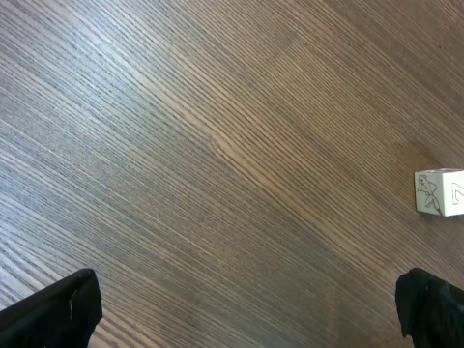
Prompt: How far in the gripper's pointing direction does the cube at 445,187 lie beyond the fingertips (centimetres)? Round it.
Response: 12 cm

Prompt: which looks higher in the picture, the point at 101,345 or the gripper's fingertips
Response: the gripper's fingertips

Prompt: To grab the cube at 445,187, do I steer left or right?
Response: right

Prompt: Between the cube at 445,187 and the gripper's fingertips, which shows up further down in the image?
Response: the gripper's fingertips

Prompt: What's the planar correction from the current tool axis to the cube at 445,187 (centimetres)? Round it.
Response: right 13 cm / down 3 cm

